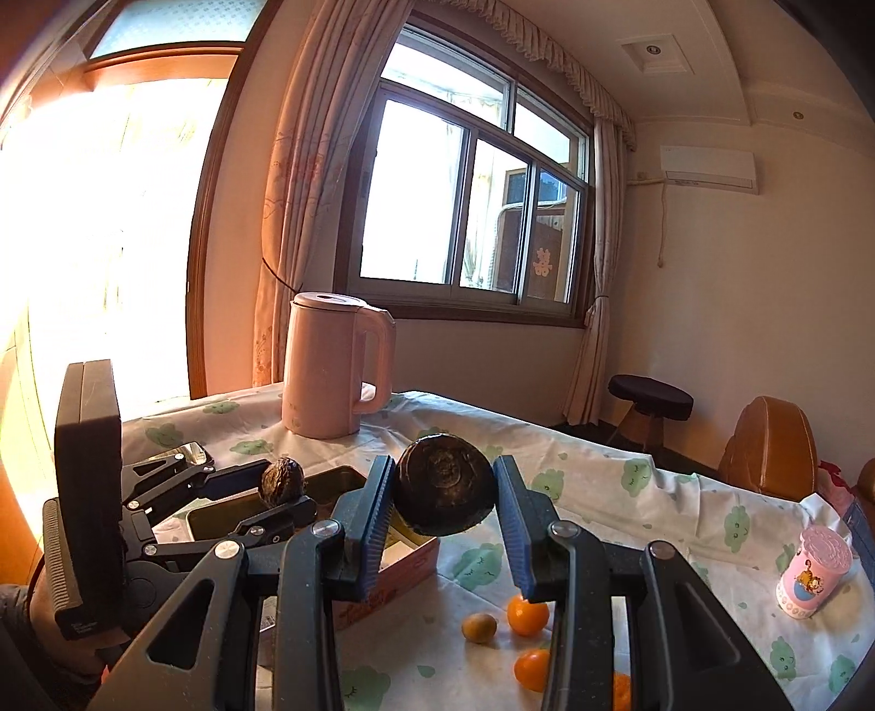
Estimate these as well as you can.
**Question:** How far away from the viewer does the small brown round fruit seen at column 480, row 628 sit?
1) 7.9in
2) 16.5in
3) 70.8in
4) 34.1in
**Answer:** 1

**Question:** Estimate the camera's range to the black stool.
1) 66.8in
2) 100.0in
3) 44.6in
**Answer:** 1

